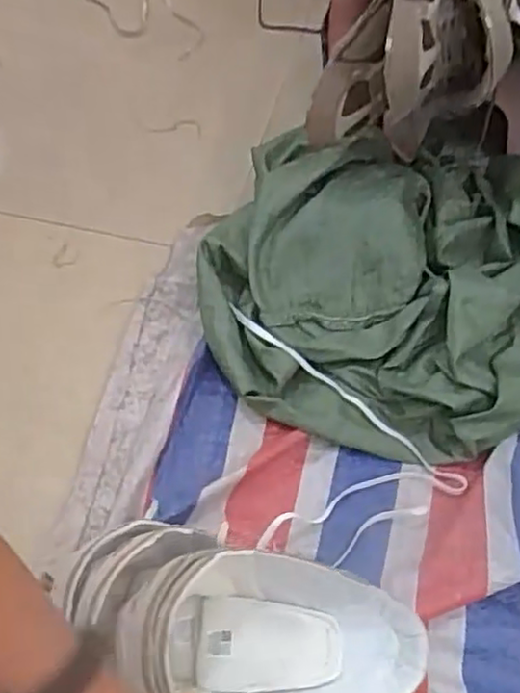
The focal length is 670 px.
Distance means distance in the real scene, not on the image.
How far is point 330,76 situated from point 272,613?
0.567 metres

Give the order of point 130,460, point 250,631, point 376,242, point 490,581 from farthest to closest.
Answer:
1. point 376,242
2. point 130,460
3. point 490,581
4. point 250,631

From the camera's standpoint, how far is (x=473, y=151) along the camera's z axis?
3.378 ft

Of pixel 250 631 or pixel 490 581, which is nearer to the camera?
pixel 250 631

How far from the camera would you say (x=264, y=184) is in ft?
3.064

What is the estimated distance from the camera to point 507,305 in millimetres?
793

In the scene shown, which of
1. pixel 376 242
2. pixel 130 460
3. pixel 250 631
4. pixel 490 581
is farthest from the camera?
pixel 376 242

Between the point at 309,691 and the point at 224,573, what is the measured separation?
131 mm

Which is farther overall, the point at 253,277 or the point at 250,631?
the point at 253,277

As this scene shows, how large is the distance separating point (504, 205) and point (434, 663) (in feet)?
2.088

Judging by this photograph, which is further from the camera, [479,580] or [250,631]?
[479,580]

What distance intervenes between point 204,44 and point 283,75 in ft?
0.604

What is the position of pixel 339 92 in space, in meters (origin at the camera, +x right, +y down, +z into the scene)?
(0.091, -0.266, 0.802)

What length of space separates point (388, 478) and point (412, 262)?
0.265 metres

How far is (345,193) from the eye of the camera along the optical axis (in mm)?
887

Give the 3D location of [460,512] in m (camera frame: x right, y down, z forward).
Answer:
(0.227, 0.188, 0.719)

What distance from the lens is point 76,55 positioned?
4.355 feet

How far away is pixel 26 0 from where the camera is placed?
1.421 meters

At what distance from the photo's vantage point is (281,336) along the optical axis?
849 mm

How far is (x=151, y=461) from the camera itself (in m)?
0.765

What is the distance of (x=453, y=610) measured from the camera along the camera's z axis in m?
0.660

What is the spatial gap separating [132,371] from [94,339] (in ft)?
0.259

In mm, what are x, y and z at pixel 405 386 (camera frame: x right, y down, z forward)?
(177, 52, 798)
